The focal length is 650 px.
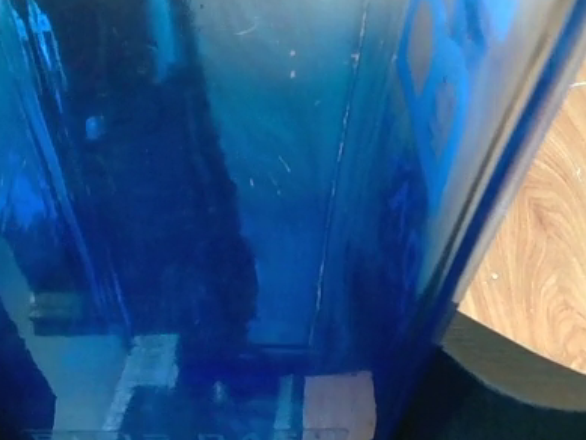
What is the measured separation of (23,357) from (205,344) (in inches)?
0.90

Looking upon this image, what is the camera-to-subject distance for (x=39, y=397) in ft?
0.274

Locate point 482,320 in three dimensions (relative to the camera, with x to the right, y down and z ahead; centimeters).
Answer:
(9.9, 5.2, 35.5)

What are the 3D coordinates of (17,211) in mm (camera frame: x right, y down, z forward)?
(-27, -1, 60)

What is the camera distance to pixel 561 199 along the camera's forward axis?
0.367m

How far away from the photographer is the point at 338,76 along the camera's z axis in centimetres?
5.4

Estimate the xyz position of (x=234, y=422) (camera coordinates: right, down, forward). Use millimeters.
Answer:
(-8, 27, 87)

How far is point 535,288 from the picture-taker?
355mm

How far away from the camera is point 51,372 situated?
0.261 ft

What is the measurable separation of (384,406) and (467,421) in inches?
0.74

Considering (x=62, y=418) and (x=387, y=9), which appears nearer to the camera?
(x=387, y=9)

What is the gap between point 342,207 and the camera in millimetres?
63

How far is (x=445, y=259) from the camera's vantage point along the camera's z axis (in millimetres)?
69

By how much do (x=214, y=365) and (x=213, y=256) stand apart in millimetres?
18

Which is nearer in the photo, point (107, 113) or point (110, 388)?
point (107, 113)

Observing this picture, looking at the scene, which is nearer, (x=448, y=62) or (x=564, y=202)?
(x=448, y=62)

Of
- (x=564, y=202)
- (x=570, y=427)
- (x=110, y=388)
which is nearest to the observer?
(x=570, y=427)

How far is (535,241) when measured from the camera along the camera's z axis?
0.363 meters

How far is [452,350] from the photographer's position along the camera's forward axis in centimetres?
8.8

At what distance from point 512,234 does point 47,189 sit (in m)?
0.338

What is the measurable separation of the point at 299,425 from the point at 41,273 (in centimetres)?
4.1

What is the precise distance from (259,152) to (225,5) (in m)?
0.014

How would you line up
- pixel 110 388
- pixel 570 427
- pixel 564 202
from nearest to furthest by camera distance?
pixel 570 427 < pixel 110 388 < pixel 564 202
